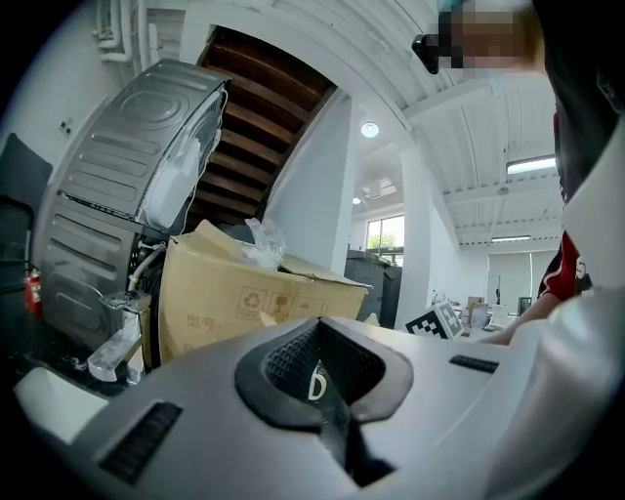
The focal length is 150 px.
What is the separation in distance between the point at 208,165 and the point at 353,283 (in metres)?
1.903

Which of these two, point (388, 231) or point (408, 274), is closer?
point (408, 274)

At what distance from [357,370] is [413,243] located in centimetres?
140.5

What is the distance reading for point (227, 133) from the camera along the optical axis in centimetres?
113.7

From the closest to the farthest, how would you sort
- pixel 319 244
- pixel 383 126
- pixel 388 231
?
pixel 319 244 < pixel 383 126 < pixel 388 231

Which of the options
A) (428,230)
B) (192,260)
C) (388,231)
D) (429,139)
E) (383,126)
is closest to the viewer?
(192,260)

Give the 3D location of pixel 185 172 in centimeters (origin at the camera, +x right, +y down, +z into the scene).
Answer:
(-58.5, -34.3, 50.0)

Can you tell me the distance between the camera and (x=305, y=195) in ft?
3.752

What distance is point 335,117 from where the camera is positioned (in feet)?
3.544

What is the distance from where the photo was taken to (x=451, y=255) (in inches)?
162.51

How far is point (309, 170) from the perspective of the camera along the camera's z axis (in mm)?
1227

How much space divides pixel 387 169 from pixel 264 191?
244.3cm

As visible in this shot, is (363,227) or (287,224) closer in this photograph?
(287,224)

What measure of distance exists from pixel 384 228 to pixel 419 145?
2475 millimetres

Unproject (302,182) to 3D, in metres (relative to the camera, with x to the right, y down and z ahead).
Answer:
(-0.108, -0.597, 1.274)

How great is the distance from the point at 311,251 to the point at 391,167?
2779 millimetres

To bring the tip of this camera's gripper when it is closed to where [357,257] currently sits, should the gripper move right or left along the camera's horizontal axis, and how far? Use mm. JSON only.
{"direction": "right", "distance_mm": 287}

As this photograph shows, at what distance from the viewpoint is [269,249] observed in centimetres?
42.1

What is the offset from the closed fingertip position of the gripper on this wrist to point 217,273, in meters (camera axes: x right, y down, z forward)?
(-0.186, -0.005, 0.132)

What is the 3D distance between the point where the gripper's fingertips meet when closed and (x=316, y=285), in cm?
23.8

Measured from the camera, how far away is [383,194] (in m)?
3.228

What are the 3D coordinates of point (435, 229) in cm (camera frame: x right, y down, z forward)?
(112.8, -16.6, 115.1)

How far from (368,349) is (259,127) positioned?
172.6cm

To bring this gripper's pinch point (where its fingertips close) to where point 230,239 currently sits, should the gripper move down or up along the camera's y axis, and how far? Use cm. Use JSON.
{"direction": "up", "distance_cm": 9.2}

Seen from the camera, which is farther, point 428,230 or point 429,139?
point 429,139

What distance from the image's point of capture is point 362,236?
379.0cm

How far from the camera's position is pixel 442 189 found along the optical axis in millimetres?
2149
